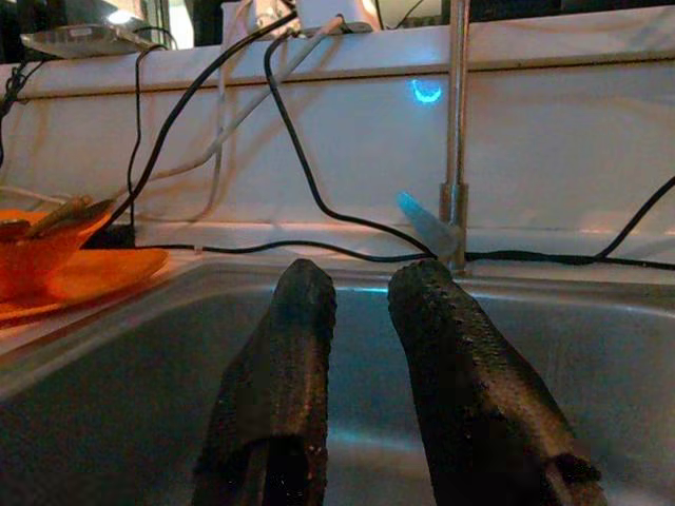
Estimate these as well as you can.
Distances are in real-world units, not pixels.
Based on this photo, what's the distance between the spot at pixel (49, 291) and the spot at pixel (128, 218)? approx. 19.4 cm
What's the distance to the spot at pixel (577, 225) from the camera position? approx. 43.4 cm
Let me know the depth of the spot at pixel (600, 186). approx. 41.8 cm
